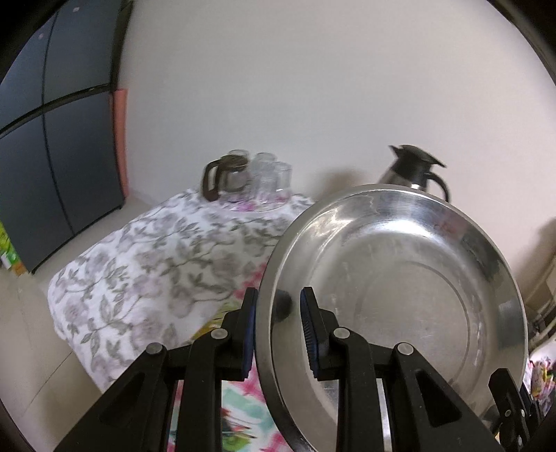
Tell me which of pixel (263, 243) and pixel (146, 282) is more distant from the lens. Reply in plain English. Pixel (263, 243) is further.
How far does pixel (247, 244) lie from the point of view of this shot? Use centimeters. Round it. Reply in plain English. Pixel (247, 244) sits about 44cm away.
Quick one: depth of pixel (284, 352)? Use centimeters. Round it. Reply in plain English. 11cm.
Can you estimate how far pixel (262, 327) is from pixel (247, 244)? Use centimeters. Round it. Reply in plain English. Somewhere around 36cm.
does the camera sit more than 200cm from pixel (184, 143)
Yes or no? no
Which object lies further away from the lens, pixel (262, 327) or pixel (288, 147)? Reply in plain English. My answer is pixel (288, 147).
